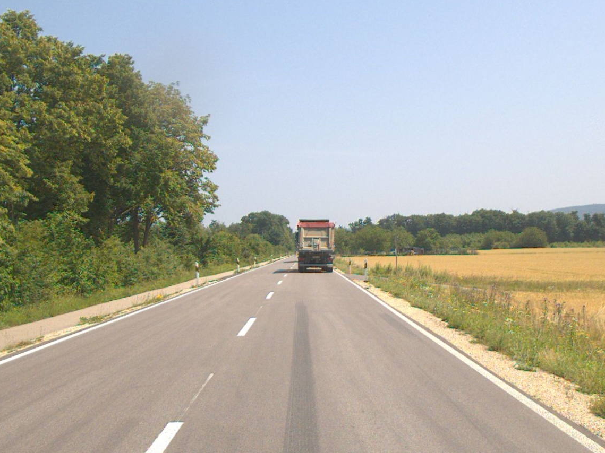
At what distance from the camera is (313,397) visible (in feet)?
29.5

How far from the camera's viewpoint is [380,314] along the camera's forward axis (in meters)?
20.8

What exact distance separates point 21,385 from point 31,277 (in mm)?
18830

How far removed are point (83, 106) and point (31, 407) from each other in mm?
34763

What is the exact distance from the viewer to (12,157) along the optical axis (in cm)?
3578

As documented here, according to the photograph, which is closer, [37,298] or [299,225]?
[37,298]

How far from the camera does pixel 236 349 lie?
13.3m

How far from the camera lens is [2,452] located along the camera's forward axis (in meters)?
6.77

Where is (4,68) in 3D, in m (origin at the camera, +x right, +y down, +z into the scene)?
(-13.82, -6.99, 40.38)

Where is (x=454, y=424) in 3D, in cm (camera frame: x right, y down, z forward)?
(136, 170, 762)

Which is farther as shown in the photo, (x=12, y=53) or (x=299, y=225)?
(x=299, y=225)

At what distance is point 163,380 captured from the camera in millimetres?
10316

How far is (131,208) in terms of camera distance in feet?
213

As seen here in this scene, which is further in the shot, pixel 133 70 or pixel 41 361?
pixel 133 70

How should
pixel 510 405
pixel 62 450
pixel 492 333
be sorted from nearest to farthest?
pixel 62 450
pixel 510 405
pixel 492 333

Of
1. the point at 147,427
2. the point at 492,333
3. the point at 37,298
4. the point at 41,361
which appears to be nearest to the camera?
the point at 147,427

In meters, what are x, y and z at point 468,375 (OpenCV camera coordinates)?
(2.08, 1.78, 10.66)

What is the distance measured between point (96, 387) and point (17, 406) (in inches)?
45.5

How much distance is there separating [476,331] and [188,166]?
190ft

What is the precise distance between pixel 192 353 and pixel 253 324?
471cm

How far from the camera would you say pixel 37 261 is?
27.8 m

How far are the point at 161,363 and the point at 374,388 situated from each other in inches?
144

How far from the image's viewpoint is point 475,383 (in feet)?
33.1
